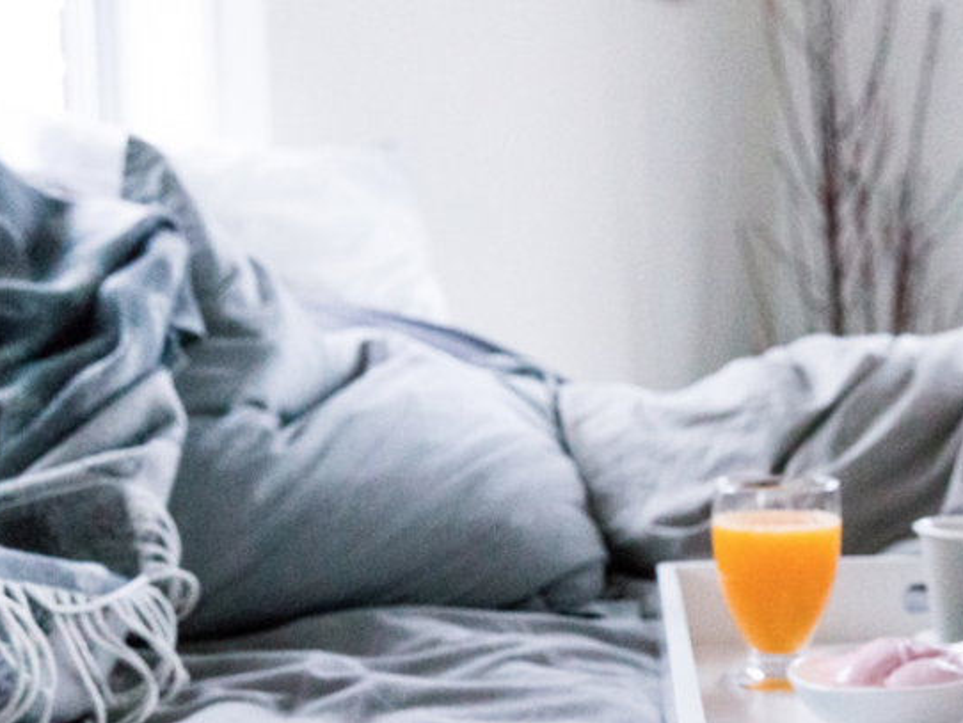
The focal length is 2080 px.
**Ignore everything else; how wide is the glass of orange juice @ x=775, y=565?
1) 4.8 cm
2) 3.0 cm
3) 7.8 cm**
3) 7.8 cm

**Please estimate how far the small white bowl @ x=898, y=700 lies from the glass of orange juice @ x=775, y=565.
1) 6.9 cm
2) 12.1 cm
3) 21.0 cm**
3) 21.0 cm

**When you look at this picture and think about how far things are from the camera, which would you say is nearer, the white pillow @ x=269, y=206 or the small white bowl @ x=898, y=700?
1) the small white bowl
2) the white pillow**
1) the small white bowl

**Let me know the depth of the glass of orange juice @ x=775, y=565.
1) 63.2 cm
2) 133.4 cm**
2) 133.4 cm

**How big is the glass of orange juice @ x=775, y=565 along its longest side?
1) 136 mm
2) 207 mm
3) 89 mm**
1) 136 mm

